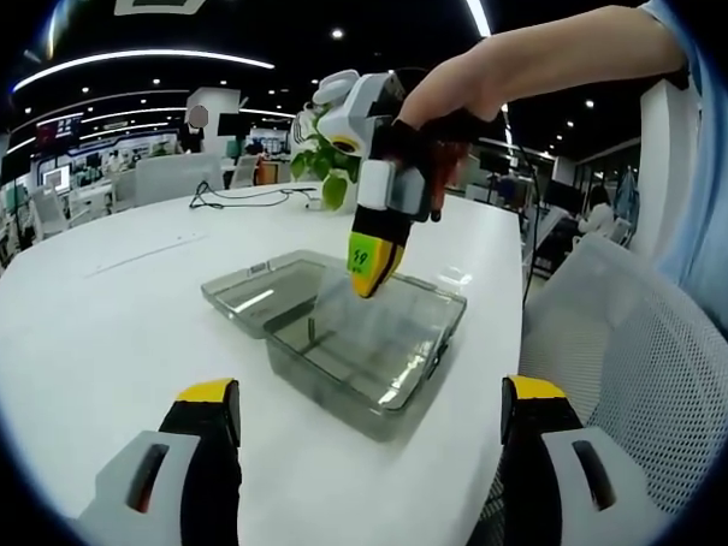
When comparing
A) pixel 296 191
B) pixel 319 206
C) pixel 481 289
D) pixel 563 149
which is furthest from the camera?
pixel 563 149

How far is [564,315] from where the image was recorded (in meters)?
0.23

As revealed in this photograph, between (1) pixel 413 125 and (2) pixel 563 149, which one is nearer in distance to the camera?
(1) pixel 413 125

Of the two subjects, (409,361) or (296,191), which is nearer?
(409,361)

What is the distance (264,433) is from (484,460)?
154 millimetres

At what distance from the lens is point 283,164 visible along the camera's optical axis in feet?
12.94

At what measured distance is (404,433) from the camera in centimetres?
15.2

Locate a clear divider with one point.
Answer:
(344, 306)

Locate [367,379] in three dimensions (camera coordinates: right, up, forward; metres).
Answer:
(0.003, -0.088, 0.197)

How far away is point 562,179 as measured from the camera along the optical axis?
4098 millimetres

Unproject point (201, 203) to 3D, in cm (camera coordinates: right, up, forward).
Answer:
(-54.6, 23.0, 70.4)

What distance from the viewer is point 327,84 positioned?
0.17 m

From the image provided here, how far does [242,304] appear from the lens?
0.738ft

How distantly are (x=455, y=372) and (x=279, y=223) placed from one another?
513 mm

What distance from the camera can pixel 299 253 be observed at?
1.134 feet

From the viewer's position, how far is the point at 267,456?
0.399 feet

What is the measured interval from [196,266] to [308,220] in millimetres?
335

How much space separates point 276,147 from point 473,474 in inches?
222.70
